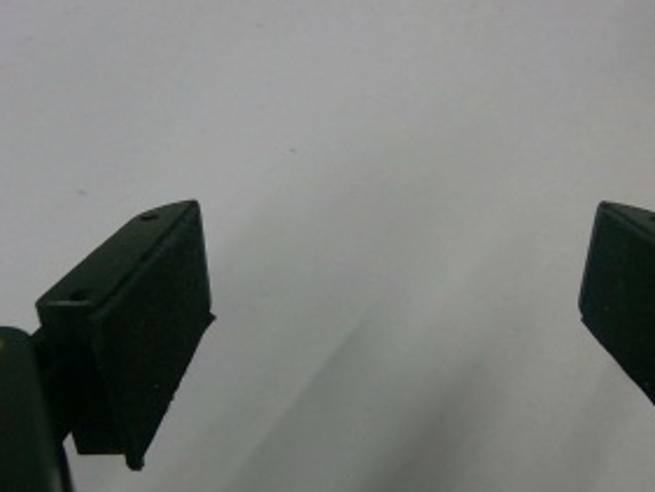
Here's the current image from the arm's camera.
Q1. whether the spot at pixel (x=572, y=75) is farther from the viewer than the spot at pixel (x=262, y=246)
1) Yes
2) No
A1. 1

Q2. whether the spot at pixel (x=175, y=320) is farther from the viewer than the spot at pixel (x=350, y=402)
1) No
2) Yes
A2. 1

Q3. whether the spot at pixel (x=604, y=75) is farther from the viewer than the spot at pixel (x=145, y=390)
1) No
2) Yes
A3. 2

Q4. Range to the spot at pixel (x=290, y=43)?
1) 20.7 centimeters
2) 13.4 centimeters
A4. 1

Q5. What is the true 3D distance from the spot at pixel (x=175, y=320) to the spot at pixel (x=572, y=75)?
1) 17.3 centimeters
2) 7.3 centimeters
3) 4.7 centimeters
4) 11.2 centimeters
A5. 1

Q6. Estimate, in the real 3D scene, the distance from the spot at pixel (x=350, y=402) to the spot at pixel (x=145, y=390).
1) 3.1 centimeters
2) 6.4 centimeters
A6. 2

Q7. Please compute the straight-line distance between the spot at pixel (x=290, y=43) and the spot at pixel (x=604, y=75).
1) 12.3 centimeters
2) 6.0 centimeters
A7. 1

